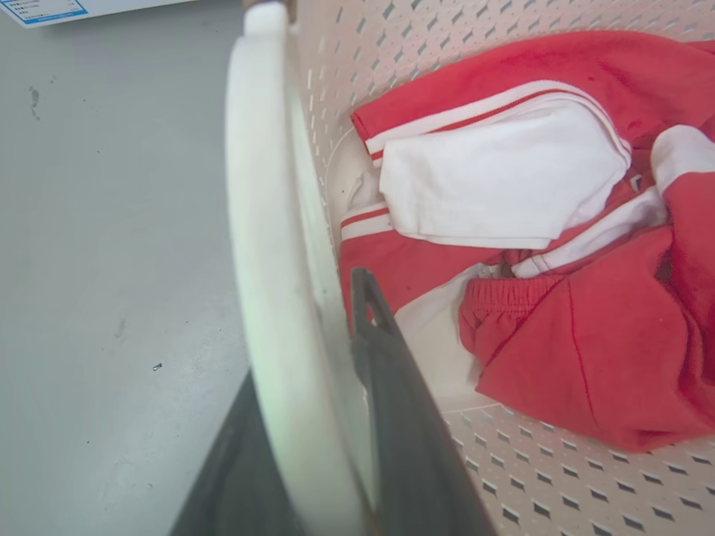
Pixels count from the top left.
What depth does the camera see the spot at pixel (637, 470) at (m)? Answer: 0.161 m
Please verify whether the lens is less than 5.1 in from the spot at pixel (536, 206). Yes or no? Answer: no
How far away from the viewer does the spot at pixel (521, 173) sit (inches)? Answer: 7.9 in
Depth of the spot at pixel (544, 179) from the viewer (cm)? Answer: 20.2 cm
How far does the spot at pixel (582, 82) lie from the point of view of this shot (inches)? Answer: 8.3 in
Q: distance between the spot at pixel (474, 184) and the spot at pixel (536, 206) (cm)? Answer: 3.6 cm
